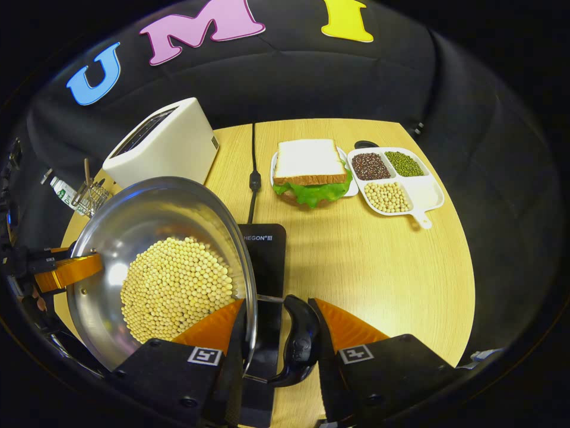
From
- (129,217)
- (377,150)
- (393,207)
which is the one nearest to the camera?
(129,217)

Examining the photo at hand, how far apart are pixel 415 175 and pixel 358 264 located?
196 millimetres

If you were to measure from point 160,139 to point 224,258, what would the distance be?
20.4cm

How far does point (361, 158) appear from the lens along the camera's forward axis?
306 millimetres

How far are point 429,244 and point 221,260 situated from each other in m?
0.27

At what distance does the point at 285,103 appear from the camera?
0.51 meters

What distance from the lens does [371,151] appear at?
1.021 ft

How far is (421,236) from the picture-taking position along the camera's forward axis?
22.1 centimetres

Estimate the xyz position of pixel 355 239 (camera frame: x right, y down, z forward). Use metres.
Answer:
(0.092, 0.037, 0.238)

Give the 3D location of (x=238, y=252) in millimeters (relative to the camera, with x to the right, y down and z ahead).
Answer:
(-30, 29, 121)

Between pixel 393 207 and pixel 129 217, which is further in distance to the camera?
pixel 393 207

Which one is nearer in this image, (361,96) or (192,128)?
(192,128)

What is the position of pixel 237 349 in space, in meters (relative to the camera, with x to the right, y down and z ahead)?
(-0.022, 0.074, 0.068)

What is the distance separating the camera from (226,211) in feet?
0.46

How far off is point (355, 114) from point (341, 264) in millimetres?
579

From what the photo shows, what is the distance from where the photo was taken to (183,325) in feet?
0.46

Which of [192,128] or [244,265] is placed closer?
[244,265]

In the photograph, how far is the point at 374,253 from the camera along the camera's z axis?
0.22m

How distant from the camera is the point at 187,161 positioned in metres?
0.28

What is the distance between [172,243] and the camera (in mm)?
200

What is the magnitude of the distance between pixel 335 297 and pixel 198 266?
15.8 centimetres

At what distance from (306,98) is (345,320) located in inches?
24.61

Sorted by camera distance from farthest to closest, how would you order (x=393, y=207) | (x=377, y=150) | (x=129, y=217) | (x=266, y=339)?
(x=377, y=150)
(x=393, y=207)
(x=129, y=217)
(x=266, y=339)
